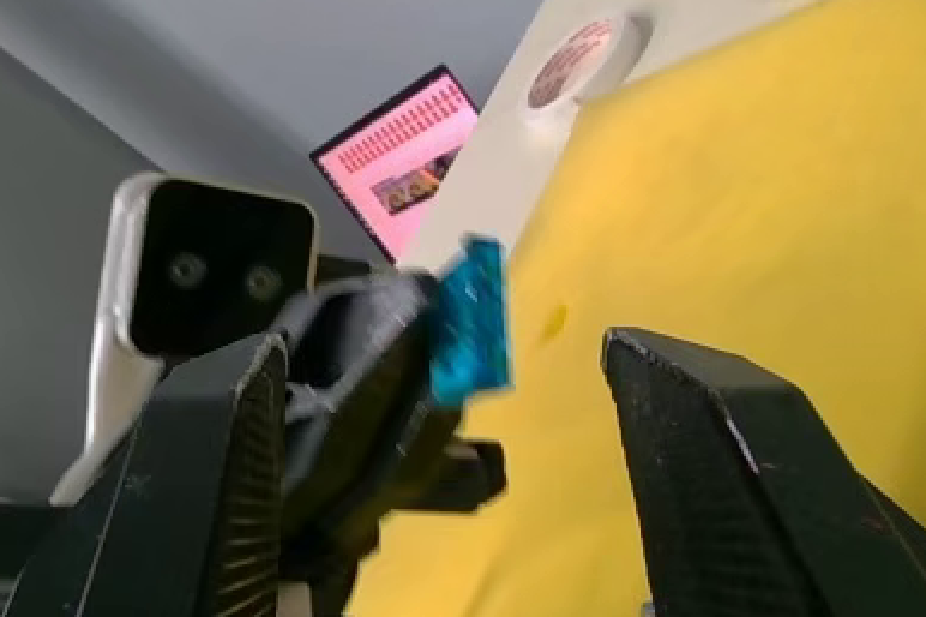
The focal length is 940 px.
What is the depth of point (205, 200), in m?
0.22
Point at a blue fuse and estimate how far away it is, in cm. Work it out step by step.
Location: (468, 320)
Edge pixels: (470, 236), (470, 399)
Span in the image = 399 - 236 = 163 px
Real span ≈ 2.1 cm
Distance from the camera = focal length * real span / span in the image = 940 * 2.1 / 163 = 12.1 cm
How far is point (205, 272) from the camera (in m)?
0.21
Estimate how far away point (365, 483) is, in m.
0.14
